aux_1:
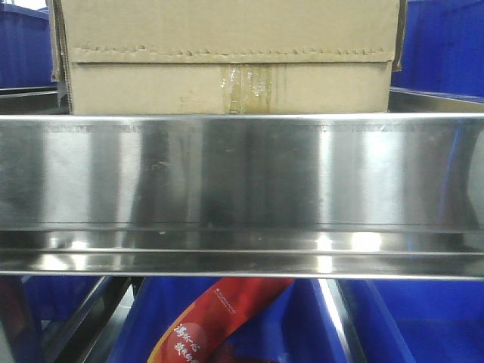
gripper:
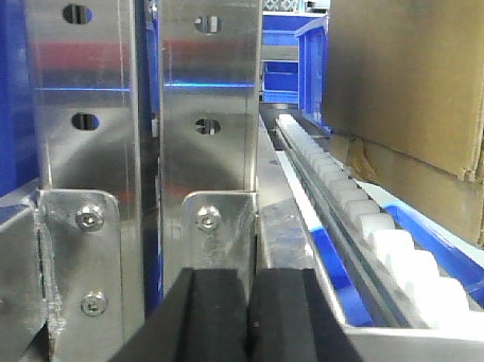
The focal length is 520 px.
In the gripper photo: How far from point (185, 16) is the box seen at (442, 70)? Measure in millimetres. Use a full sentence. From the box seen at (442, 70) to point (185, 16) it is 178 millimetres.
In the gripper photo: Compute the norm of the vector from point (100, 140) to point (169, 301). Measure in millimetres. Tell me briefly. From point (100, 140) to point (169, 301) it is 164 millimetres.
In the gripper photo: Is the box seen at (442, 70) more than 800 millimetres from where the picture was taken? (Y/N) N
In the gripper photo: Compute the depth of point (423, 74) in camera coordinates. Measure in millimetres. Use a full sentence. From the look of it, point (423, 74) is 348 millimetres from the camera.
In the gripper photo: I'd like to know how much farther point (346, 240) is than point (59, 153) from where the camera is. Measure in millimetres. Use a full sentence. From the camera, point (346, 240) is more distant than point (59, 153) by 143 millimetres.
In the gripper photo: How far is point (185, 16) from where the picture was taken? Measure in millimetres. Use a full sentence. Seen from the camera, point (185, 16) lies at a depth of 220 millimetres.
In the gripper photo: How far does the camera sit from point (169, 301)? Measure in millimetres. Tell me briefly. The z-distance from the camera to point (169, 301) is 100 millimetres.
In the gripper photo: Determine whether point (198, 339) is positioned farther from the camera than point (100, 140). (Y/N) N
